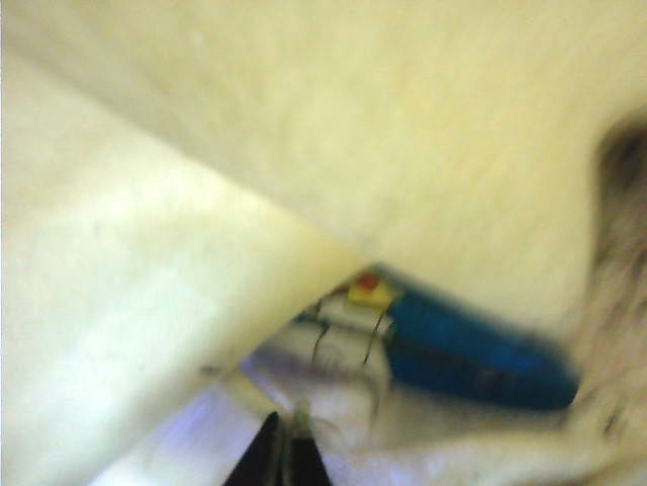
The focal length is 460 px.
- distance from camera to the spot at x=569, y=120: 26.4 cm.
- the spot at x=552, y=147 vs the spot at x=583, y=358 farther: The spot at x=552, y=147.
- camera range to the spot at x=401, y=324: 21.8 cm.
